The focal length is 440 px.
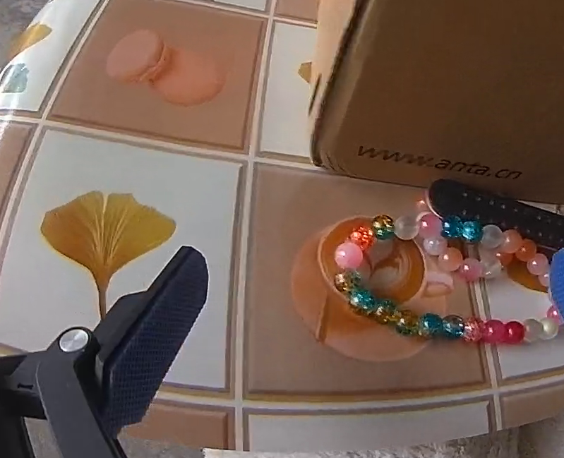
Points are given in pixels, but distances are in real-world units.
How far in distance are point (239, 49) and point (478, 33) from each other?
5.49 inches

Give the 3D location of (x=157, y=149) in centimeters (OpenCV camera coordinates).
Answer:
(-5.6, -3.2, 18.5)

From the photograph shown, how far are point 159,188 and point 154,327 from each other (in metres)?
0.096

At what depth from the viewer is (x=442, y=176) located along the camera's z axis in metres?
0.184

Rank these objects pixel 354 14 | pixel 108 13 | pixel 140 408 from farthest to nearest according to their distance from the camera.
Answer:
1. pixel 108 13
2. pixel 354 14
3. pixel 140 408

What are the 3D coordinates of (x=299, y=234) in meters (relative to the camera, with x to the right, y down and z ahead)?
(0.007, 0.002, 0.177)

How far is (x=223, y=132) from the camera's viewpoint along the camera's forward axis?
0.635 ft

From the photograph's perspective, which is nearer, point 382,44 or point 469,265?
point 382,44

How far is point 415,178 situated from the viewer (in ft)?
0.615

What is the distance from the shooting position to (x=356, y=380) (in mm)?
153

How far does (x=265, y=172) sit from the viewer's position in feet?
0.616

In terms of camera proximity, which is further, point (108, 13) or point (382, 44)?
point (108, 13)

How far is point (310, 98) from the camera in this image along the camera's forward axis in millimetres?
210

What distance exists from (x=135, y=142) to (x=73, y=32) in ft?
0.293

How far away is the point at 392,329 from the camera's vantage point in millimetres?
163

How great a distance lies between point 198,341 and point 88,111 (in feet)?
0.380

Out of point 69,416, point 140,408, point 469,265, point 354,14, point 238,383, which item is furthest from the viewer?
point 469,265

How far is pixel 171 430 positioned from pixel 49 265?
0.076 meters

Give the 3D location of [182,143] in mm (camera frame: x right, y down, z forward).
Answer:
(-45, -36, 188)

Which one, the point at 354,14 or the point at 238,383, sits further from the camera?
the point at 238,383

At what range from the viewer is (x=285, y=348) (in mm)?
156

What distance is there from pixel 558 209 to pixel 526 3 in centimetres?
14.0

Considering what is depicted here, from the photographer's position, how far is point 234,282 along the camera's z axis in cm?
16.5
